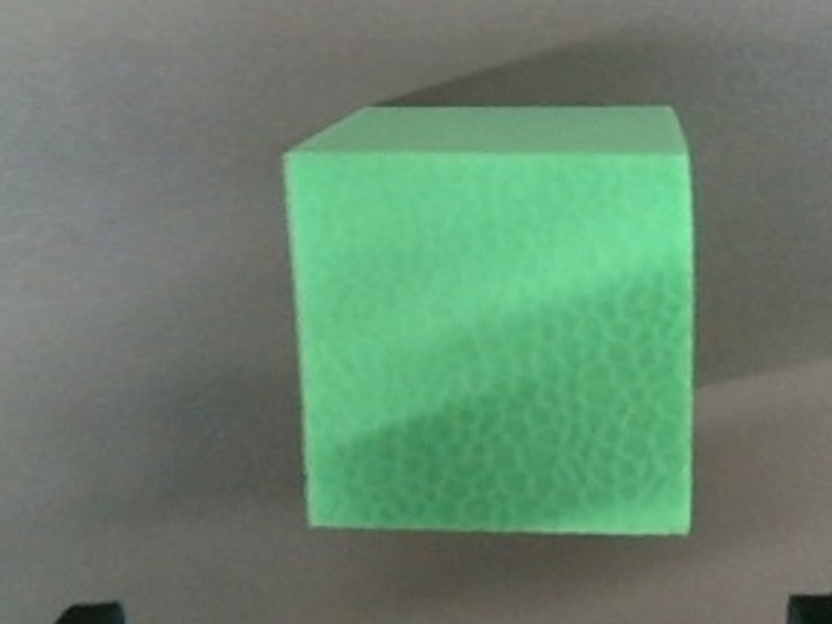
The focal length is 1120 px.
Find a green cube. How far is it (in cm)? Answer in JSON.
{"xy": [495, 322], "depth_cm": 16.8}
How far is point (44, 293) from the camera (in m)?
0.23
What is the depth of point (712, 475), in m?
0.23
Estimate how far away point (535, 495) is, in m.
0.17
